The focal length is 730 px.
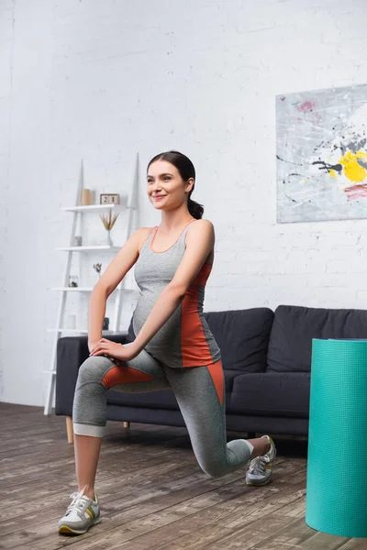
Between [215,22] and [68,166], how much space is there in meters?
1.60

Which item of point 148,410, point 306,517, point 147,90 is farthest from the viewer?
point 147,90

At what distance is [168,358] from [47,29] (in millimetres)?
4255

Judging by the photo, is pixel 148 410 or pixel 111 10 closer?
pixel 148 410

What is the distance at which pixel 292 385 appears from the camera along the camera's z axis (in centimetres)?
375

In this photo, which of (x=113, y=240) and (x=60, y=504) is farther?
(x=113, y=240)

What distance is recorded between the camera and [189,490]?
3.04 m

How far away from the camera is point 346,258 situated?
4645 mm

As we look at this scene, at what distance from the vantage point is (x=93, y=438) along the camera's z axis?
7.94ft

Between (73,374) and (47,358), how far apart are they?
161 cm

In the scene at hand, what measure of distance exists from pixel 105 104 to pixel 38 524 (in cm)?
385

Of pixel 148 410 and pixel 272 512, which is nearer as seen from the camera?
pixel 272 512

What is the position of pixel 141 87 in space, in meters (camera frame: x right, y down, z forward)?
(-0.31, -1.41, 5.51)

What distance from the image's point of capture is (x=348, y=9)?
4.70m

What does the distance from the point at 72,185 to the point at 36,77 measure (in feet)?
3.30

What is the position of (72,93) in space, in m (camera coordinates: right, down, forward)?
(-0.89, -1.44, 5.85)

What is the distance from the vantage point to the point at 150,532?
2.43 m

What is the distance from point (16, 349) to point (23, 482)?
2.93 meters

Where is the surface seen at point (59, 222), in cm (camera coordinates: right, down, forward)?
(-99, -42, 585)

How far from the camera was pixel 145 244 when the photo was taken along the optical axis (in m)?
2.71

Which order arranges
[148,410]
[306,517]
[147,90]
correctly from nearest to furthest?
[306,517], [148,410], [147,90]

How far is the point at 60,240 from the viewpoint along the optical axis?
5836 millimetres

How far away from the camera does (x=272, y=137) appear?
4.93 metres
